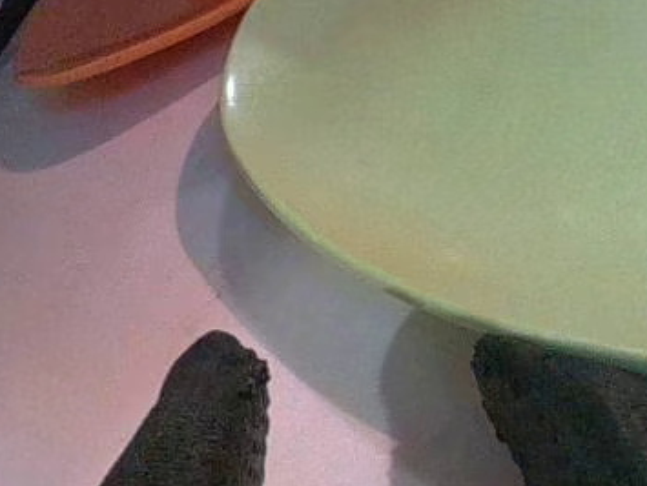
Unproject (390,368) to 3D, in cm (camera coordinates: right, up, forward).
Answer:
(1.2, -2.2, 12.4)

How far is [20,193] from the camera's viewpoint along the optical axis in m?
0.242

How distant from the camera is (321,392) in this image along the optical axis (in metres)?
0.128

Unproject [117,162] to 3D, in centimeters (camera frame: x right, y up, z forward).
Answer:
(-6.0, 2.3, 22.1)

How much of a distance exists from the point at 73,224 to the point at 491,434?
0.145 meters

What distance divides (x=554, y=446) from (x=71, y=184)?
0.186 m

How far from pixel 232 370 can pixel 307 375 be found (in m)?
0.045

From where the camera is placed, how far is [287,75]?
171 millimetres

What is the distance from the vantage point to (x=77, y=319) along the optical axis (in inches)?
7.16

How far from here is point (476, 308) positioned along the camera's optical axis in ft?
0.327

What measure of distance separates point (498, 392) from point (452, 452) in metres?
0.022

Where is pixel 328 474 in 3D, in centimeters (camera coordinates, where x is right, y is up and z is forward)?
(0.1, -3.8, 11.7)

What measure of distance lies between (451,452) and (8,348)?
12.9cm

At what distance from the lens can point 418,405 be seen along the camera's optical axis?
11.7cm

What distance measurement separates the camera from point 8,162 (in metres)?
0.261

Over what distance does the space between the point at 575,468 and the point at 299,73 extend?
121 mm

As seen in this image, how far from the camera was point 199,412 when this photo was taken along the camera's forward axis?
0.078 metres

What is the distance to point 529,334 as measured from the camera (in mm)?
92
